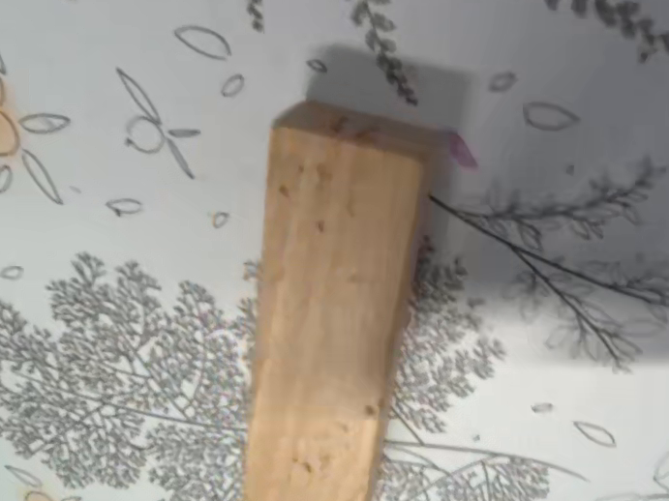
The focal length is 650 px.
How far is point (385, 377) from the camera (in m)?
0.113
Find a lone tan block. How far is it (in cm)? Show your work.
Position in the image: (330, 323)
Endpoints: (257, 303), (402, 335)
Span in pixels = √((402 - 257)² + (335 - 303)²) = 148 px
True span ≈ 2.5 cm
Distance from the camera = focal length × true span / span in pixels = 650 × 2.5 / 148 = 11.0 cm
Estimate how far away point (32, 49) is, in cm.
11.8
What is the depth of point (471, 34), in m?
0.104
